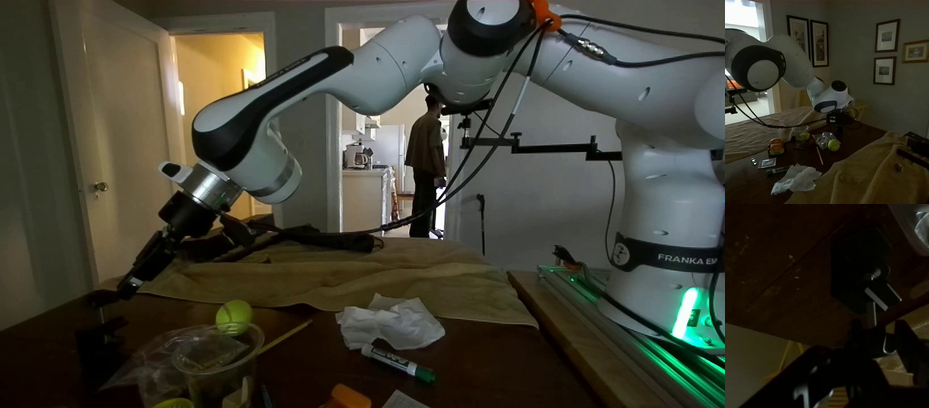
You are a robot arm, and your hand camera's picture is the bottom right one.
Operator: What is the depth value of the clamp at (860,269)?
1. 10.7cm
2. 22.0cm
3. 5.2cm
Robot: 2
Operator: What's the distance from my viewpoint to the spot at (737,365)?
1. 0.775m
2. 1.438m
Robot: 2
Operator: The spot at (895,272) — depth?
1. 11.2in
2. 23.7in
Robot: 1
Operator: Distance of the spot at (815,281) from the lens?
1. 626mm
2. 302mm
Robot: 2
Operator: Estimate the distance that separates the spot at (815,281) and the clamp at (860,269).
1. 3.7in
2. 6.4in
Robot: 1
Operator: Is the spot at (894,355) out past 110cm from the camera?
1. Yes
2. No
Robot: 2
